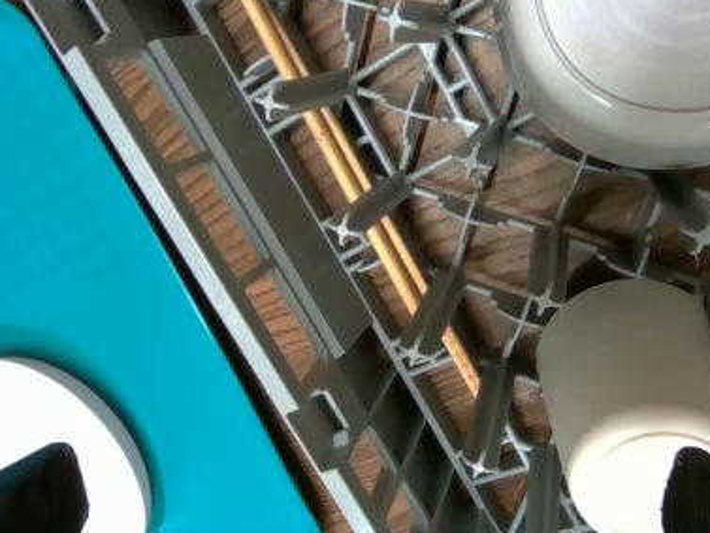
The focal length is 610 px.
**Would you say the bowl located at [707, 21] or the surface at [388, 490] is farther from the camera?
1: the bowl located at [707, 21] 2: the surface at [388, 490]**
2

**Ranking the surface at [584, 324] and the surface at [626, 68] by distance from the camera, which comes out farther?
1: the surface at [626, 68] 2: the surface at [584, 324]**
2

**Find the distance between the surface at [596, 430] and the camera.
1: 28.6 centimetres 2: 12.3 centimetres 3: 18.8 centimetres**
3

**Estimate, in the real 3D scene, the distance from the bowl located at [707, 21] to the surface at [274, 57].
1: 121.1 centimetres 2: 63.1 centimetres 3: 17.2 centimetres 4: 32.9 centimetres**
3

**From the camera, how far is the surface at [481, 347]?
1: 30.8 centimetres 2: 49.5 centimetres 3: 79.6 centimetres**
1

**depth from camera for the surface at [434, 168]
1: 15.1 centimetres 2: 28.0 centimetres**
2

